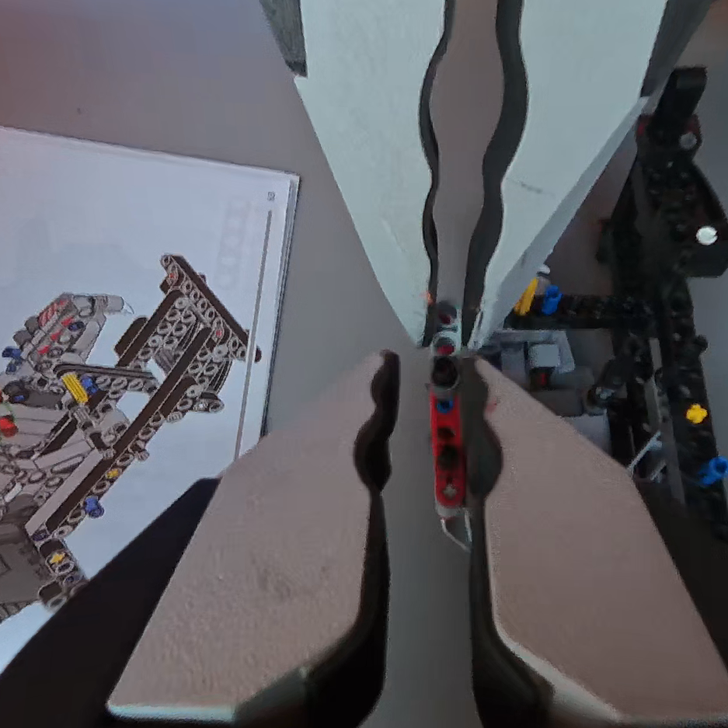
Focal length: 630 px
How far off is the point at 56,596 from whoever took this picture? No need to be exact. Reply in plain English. The z-distance from the camera to the point at 56,596 is 16 centimetres.
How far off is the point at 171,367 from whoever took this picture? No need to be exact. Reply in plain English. The z-distance from the camera to the point at 171,367 is 21 centimetres.
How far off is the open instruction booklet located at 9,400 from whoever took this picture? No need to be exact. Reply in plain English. The z-distance from the camera to the open instruction booklet located at 9,400 is 19 centimetres.
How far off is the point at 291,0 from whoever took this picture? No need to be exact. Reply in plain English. The z-distance from the camera to the point at 291,0 is 11 centimetres.
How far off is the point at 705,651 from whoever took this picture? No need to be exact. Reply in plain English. The z-distance from the camera to the point at 705,651 is 6 centimetres.
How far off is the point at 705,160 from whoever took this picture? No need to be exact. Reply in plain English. The z-distance from the camera to the point at 705,160 is 28 centimetres.
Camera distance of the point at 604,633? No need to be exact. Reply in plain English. From the viewpoint of this photo, the point at 604,633 is 7 centimetres away.
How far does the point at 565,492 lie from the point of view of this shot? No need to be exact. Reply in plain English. The estimated depth of the point at 565,492 from the camera is 9 centimetres.
